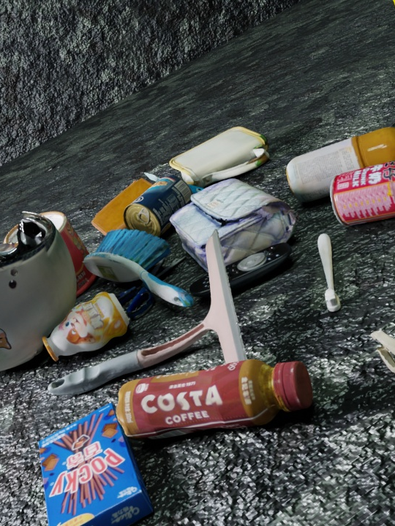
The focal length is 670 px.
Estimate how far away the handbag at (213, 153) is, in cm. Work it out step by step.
Endpoints: (182, 178), (264, 137)
Physical span ≈ 16.7 cm
Apparent span = sqrt((264 - 182)^2 + (178 - 137)^2) = 92 px
Depth = focal length * physical span / apparent span = 670 * 16.7 / 92 = 121.6 cm
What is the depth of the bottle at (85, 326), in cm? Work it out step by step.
Endpoints: (47, 350), (124, 308)
Physical span ≈ 11.2 cm
Apparent span = sqrt((124 - 47)^2 + (350 - 308)^2) = 88 px
Depth = focal length * physical span / apparent span = 670 * 11.2 / 88 = 85.3 cm
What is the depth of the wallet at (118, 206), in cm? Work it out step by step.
Endpoints: (99, 231), (151, 183)
Physical span ≈ 13.3 cm
Apparent span = sqrt((151 - 99)^2 + (231 - 183)^2) = 71 px
Depth = focal length * physical span / apparent span = 670 * 13.3 / 71 = 125.5 cm
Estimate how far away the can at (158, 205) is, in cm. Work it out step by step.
Endpoints: (178, 177), (136, 229)
Physical span ≈ 11.5 cm
Apparent span = sqrt((178 - 136)^2 + (229 - 177)^2) = 67 px
Depth = focal length * physical span / apparent span = 670 * 11.5 / 67 = 115.0 cm
